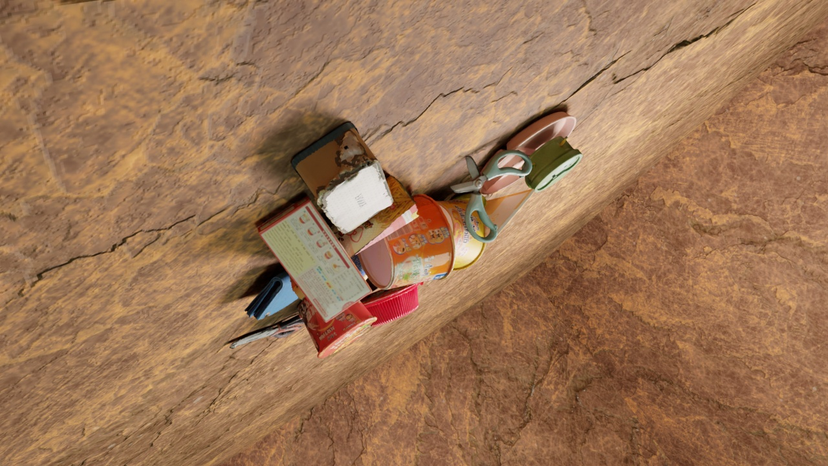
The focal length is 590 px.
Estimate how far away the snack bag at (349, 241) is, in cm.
85.8
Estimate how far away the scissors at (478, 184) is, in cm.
105.5
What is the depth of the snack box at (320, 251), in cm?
77.3
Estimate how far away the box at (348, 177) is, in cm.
72.8
